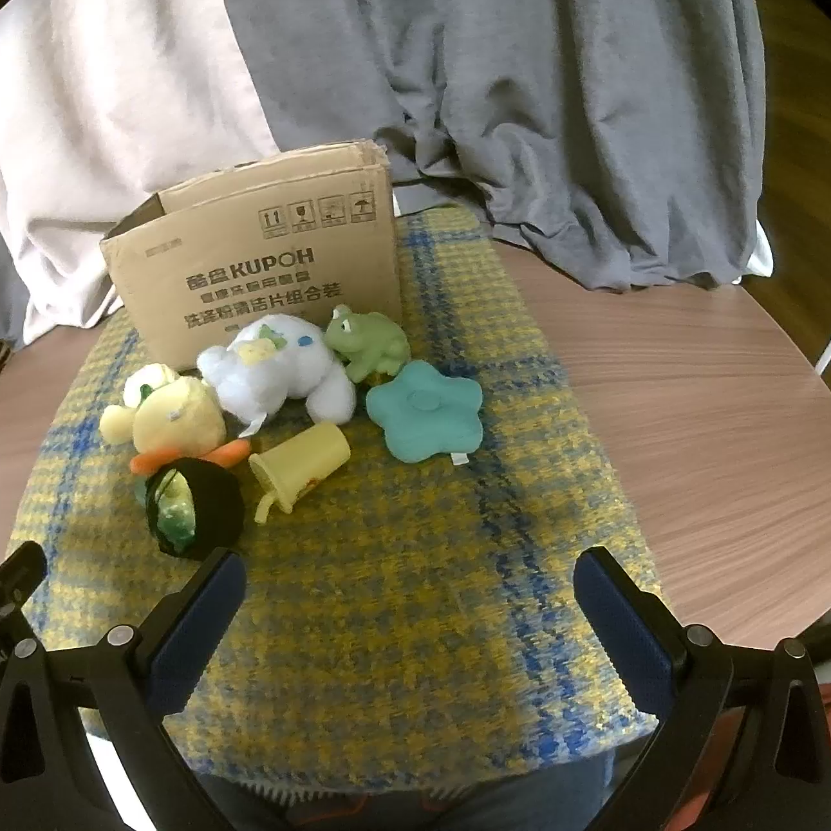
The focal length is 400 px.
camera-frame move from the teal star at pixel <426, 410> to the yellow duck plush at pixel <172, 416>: 158 mm left, 4 mm down and 39 mm back
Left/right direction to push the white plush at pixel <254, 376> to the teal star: right.
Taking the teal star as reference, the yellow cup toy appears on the left side in the photo.
